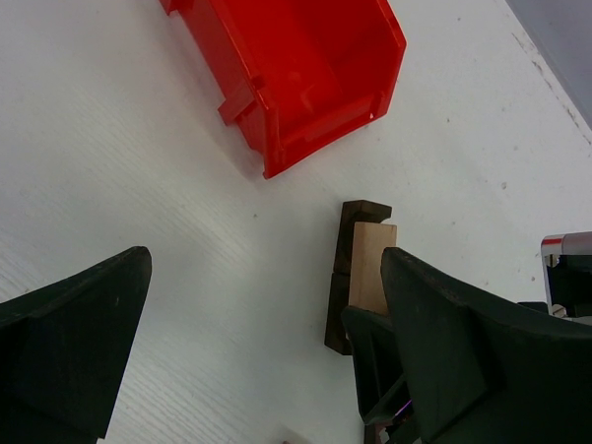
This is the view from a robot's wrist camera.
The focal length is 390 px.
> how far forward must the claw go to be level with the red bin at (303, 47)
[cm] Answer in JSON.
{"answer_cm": 23.4}
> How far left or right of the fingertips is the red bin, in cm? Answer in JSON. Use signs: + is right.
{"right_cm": 2.7}
